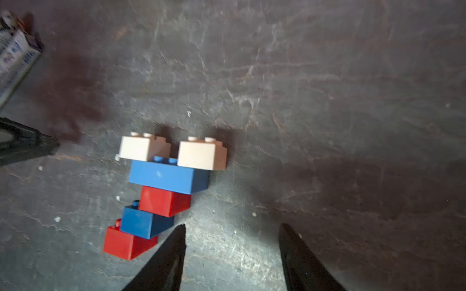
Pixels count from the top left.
(1) Gripper pointing at the blue brick at (162, 175) with under 3 centimetres of offset from its axis? Return a boolean.
Solution: False
(2) What is the forward (approach-axis) distance from the jaw tips to the blue brick at (162, 175)?
Solution: 4.9 centimetres.
(3) How much more must the gripper move forward for its fingers to be level with the bright red square plastic brick at (162, 202)?
Solution: 3.7 centimetres.
(4) How far across, left or right, is the bright red square plastic brick at (162, 202) from the jaws?
Solution: Left by 5.6 centimetres.
